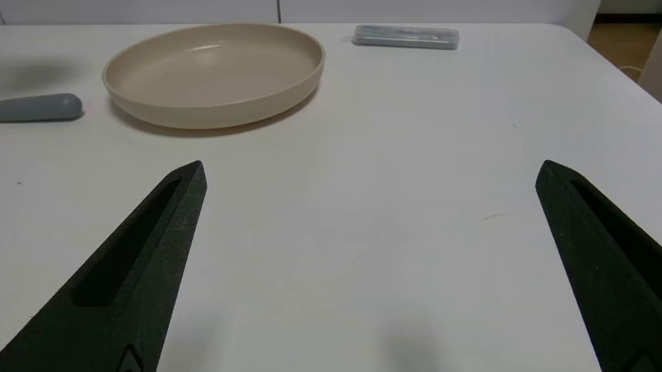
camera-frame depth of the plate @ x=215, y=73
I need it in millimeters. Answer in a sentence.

The range from the camera to the plate @ x=215, y=73 is 468 millimeters.

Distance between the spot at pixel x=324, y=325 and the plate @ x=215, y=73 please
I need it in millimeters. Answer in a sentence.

The 3D distance between the spot at pixel x=324, y=325 and the plate @ x=215, y=73 comes to 332 millimeters.

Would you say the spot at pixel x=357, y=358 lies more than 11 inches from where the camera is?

nope

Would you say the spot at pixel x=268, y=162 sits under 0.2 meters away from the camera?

nope

